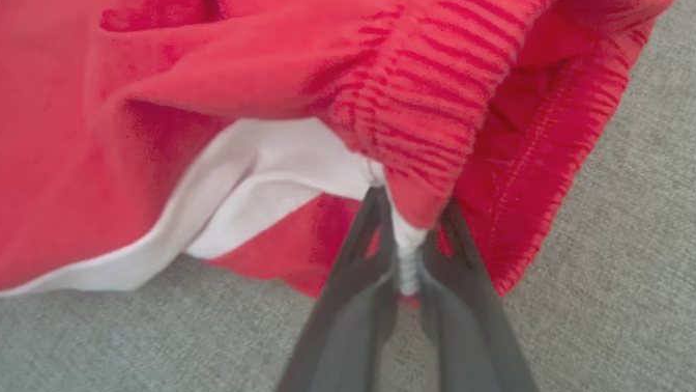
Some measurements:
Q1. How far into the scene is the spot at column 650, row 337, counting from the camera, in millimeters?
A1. The spot at column 650, row 337 sits about 109 mm away.

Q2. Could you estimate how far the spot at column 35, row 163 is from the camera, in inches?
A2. Close to 6.1 in.

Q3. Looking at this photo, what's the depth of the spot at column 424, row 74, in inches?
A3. 3.1 in.

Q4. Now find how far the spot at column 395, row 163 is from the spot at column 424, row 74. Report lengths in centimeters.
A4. Best guess: 1.6 cm.

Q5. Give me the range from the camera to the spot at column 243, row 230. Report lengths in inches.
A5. The spot at column 243, row 230 sits about 4.8 in away.

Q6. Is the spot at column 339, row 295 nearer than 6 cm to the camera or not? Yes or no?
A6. no

